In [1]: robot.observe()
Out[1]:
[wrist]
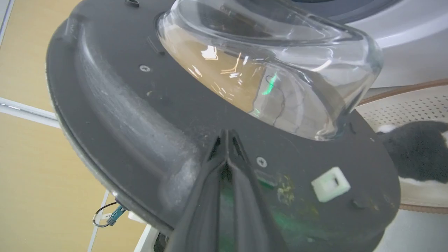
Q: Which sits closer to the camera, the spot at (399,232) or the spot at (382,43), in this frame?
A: spot at (382,43)
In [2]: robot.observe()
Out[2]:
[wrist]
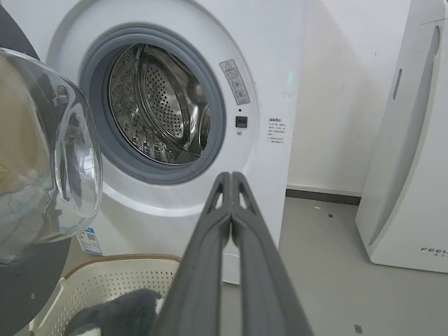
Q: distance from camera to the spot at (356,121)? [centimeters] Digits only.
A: 84.0
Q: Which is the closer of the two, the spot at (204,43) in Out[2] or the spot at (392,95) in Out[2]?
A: spot at (204,43) in Out[2]
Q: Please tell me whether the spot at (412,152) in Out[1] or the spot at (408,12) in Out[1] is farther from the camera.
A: spot at (412,152) in Out[1]
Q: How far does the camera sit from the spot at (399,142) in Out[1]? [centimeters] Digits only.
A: 33.8
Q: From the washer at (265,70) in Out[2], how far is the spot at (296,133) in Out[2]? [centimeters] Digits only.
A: 59.1
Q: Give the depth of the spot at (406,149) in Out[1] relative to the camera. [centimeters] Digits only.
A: 32.6
